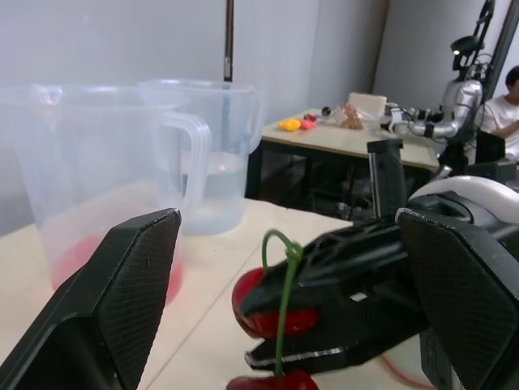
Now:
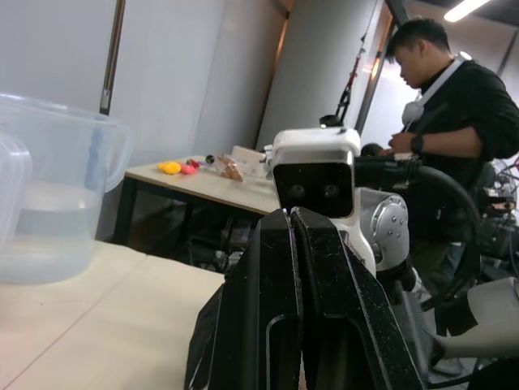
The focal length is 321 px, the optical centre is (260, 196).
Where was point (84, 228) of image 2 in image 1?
[236, 188]
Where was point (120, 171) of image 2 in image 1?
[258, 134]
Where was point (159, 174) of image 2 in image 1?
[281, 132]
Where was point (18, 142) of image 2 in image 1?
[199, 119]
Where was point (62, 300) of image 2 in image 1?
[228, 247]
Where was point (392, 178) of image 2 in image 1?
moved
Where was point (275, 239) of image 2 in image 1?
on the gripper
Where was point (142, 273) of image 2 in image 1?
[286, 224]
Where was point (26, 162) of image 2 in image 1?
[208, 135]
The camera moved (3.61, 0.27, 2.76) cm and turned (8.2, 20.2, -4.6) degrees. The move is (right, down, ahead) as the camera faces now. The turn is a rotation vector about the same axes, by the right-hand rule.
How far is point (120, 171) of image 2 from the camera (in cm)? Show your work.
Match in image 1: (258, 134)
Lens distortion: small
Without the rotation = (258, 134) rotated by (-8.2, -20.2, 4.6) degrees = (144, 174)
Shift in x = 144 - 120 = 24 px
Pixels from centre = 144 - 260 = -116 px
Depth = (focal length × move right - pixels from centre × move ahead) / shift = (321 × 3.61 - (-116) × 2.76) / 24 = (1158.81 - (-320.16)) / 24 = 1478.97 / 24 = 61.6 cm
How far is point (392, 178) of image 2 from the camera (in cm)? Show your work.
Match in image 1: it moved, so can't triangulate
Depth by eye ≈ 16.4 cm
